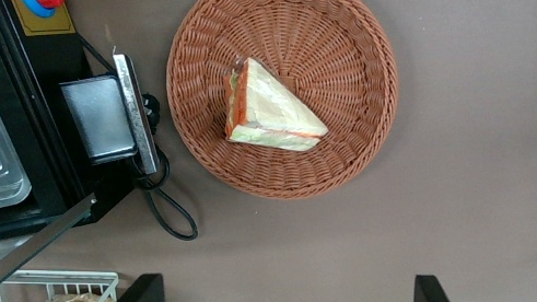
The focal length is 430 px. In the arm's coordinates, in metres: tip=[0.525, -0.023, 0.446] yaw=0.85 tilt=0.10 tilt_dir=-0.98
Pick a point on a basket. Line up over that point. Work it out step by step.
Basket: pixel (291, 19)
Where the gripper would land: (321, 100)
Gap right in the picture ≈ -0.038 m
Gap up in the picture ≈ 0.107 m
Picture right, in the arm's axes = (cos(yaw), sin(yaw)) = (cos(0.85), sin(0.85)) = (0.660, 0.751)
Picture up, in the arm's axes = (-sin(yaw), cos(yaw)) = (-0.751, 0.660)
Move = gap right × picture right + gap up × picture up = -0.038 × (0.660, 0.751) + 0.107 × (-0.751, 0.660) = (-0.105, 0.042) m
New position = tip + move = (0.525, -0.023) + (-0.105, 0.042) = (0.420, 0.019) m
Length of the move = √((-0.105)² + 0.042²) = 0.113 m
Already lined up (within 0.02 m)? 0.113 ≥ 0.02, so no
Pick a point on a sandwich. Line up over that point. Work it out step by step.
Sandwich: pixel (267, 116)
Where the gripper would land: (321, 100)
Gap right in the picture ≈ -0.060 m
Gap up in the picture ≈ -0.002 m
Picture right, in the arm's axes = (cos(yaw), sin(yaw)) = (cos(0.85), sin(0.85)) = (0.660, 0.751)
Picture up, in the arm's axes = (-sin(yaw), cos(yaw)) = (-0.751, 0.660)
Move = gap right × picture right + gap up × picture up = -0.060 × (0.660, 0.751) + (-0.002) × (-0.751, 0.660) = (-0.038, -0.046) m
New position = tip + move = (0.525, -0.023) + (-0.038, -0.046) = (0.487, -0.069) m
Length of the move = √((-0.038)² + (-0.046)²) = 0.060 m
Already lined up (within 0.02 m)? 0.060 ≥ 0.02, so no
